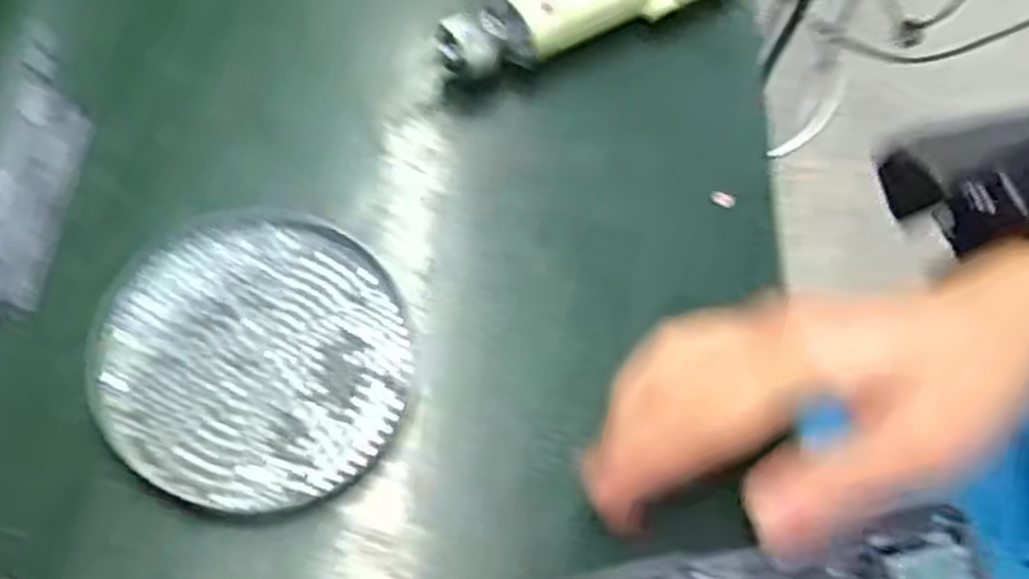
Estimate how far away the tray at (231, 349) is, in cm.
37.8
